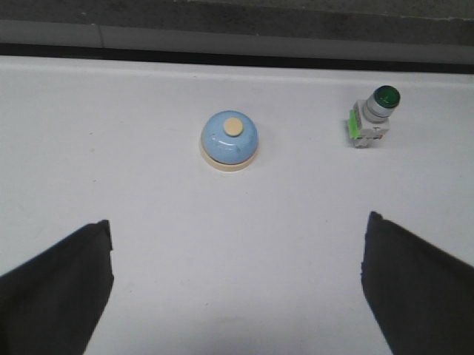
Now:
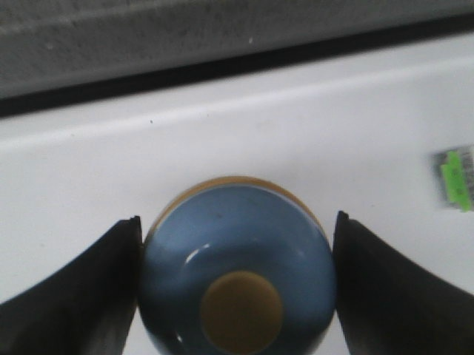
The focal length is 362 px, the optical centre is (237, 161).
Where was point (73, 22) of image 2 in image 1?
[190, 1]
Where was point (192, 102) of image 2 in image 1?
[219, 72]
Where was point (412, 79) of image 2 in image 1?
[337, 84]
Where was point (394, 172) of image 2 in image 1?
[322, 125]
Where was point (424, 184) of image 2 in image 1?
[338, 133]
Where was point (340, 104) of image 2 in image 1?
[298, 88]
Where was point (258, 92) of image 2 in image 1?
[255, 75]
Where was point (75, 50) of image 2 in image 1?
[182, 17]
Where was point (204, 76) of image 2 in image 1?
[227, 62]
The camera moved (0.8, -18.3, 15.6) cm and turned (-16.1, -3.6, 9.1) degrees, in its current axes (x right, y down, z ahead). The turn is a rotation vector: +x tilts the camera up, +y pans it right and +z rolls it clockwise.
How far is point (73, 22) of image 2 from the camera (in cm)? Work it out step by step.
Match in image 1: (190, 1)
Lens distortion: small
Corrected for the turn = (190, 1) rotated by (16.1, 3.6, -9.1) degrees = (168, -129)
Shift in y = -129 − 22 = -151 px
Pixels from centre = -129 − 161 = -290 px
Depth = (focal length × move down − pixels from centre × move ahead) / shift = (362 × (-18.3) − (-290) × 15.6) / (-151) = (-6624.6 − (-4524)) / (-151) = -2100.6 / (-151) = 13.9 cm
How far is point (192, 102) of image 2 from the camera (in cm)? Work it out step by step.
Match in image 1: (219, 72)
Lens distortion: small
Corrected for the turn = (219, 72) rotated by (16.1, 3.6, -9.1) degrees = (217, -44)
Shift in y = -44 − 102 = -146 px
Pixels from centre = -44 − 161 = -205 px
Depth = (focal length × move down − pixels from centre × move ahead) / shift = (362 × (-18.3) − (-205) × 15.6) / (-146) = (-6624.6 − (-3198)) / (-146) = -3426.6 / (-146) = 23.5 cm
